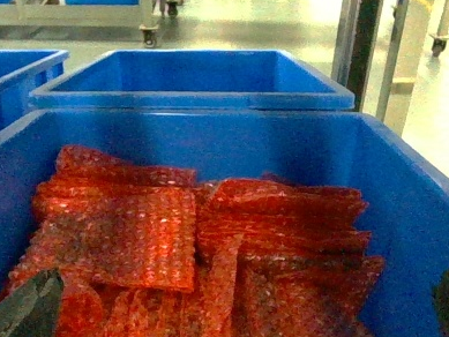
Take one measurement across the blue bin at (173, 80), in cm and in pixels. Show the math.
True size: about 35.4 cm
Opposite edges: (53, 80), (330, 80)
Apparent size = 330 - 53 = 277 px
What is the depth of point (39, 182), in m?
0.446
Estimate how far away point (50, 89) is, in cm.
53.3
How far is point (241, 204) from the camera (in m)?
0.399
